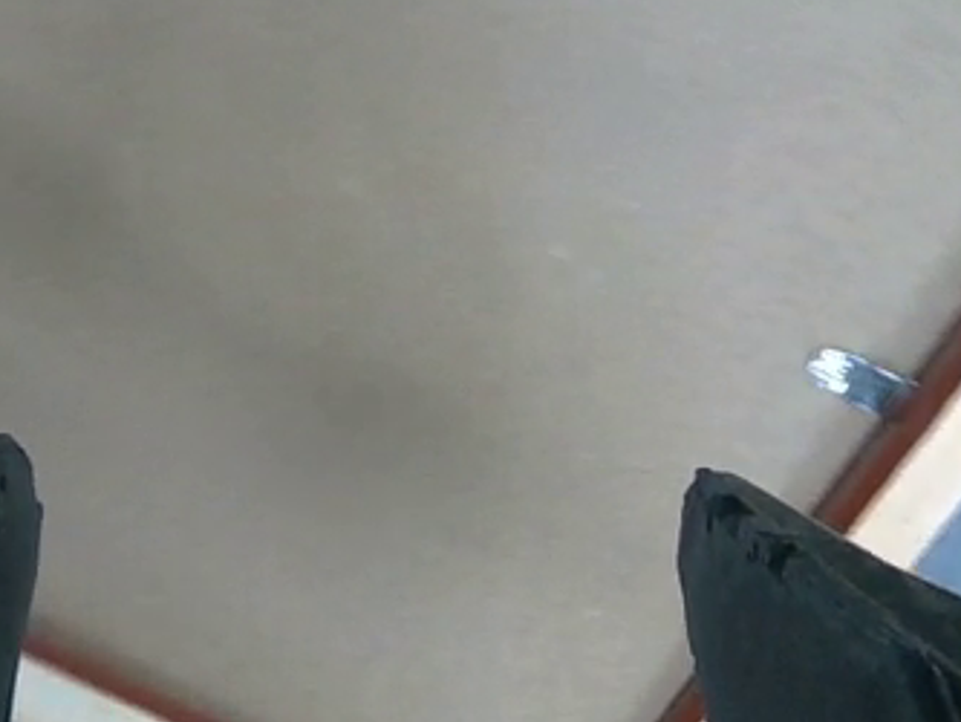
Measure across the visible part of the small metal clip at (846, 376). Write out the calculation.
True size ≈ 1.7 cm
Endpoints: (812, 361), (902, 401)
Apparent size = √((902 − 812)² + (401 − 361)²) = 98 px
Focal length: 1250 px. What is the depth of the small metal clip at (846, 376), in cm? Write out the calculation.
Depth = focal length × true size ÷ apparent size = 1250 × 1.7 ÷ 98 = 21.7 cm
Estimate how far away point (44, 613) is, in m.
0.229
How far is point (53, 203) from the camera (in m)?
0.206
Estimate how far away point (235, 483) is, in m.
0.224
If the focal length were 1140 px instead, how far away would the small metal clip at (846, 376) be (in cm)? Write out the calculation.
Depth = focal length × true size ÷ apparent size = 1140 × 1.7 ÷ 98 = 19.8 cm
